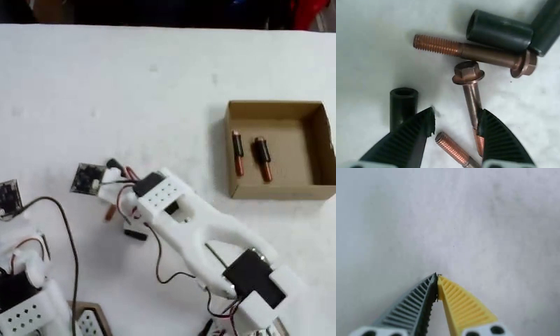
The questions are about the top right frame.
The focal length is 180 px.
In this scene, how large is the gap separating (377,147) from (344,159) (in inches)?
2.80

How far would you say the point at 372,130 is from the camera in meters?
0.13

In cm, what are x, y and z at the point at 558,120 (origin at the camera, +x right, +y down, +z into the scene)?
(8.1, 2.6, 13.6)

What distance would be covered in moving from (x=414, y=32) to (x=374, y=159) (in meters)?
0.07

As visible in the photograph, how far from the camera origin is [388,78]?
12.0 cm

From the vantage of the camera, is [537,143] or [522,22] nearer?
[522,22]

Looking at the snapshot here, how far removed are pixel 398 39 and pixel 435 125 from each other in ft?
0.20

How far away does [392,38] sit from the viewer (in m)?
0.11

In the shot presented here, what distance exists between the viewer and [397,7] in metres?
0.11

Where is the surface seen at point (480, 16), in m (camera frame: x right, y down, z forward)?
(0.018, -0.036, 0.100)

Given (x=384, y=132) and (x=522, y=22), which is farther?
(x=384, y=132)

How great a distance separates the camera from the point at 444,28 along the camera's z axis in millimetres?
110

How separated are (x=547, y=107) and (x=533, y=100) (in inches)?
0.48

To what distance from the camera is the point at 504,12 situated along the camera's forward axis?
0.11 meters

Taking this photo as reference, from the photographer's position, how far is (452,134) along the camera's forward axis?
0.14m

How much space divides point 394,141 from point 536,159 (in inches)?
4.51

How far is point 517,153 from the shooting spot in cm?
8.7

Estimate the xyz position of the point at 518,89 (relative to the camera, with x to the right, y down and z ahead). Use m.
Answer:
(0.048, 0.004, 0.127)

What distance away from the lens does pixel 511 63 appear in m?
0.11

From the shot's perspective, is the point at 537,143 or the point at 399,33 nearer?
the point at 399,33
